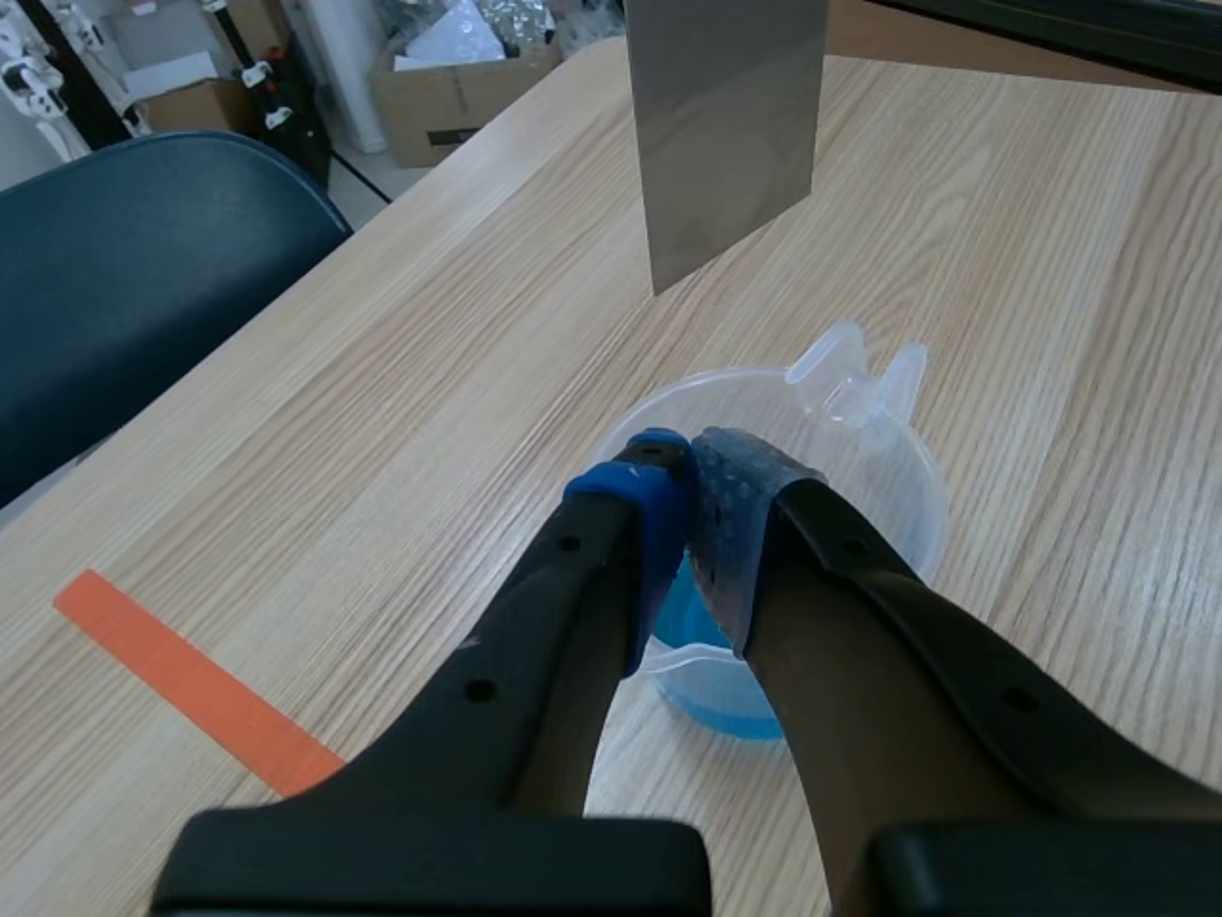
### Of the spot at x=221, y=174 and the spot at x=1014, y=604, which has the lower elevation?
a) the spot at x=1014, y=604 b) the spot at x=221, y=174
a)

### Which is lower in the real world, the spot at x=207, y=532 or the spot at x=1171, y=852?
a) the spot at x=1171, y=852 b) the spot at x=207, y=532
b)

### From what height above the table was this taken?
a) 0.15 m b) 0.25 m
b)

